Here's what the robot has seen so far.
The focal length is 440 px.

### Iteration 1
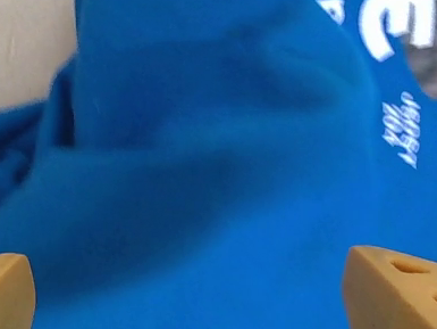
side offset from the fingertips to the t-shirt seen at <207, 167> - 0.7 centimetres right

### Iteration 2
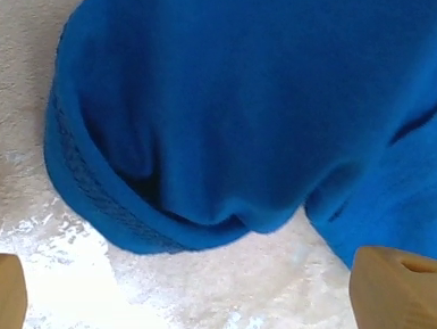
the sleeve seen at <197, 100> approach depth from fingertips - 3.3 centimetres

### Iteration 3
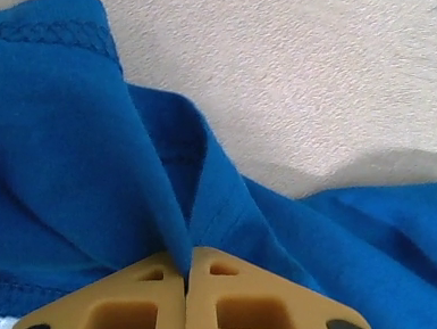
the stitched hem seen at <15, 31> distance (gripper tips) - 6.1 centimetres

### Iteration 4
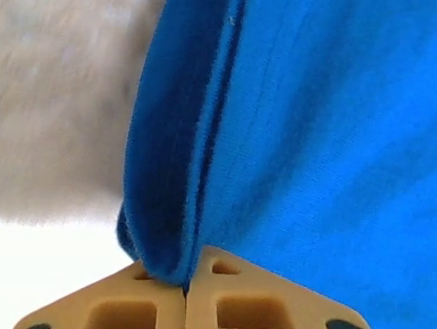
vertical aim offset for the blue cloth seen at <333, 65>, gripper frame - 3.1 centimetres up

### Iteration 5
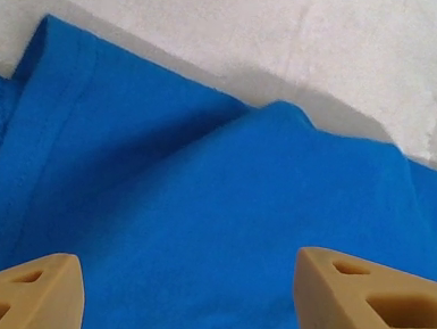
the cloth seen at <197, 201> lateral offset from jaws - 0.5 centimetres right
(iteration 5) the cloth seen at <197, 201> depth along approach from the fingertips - 7.3 centimetres
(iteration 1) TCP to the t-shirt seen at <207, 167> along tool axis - 4.0 centimetres
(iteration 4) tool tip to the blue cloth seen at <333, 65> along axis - 3.9 centimetres
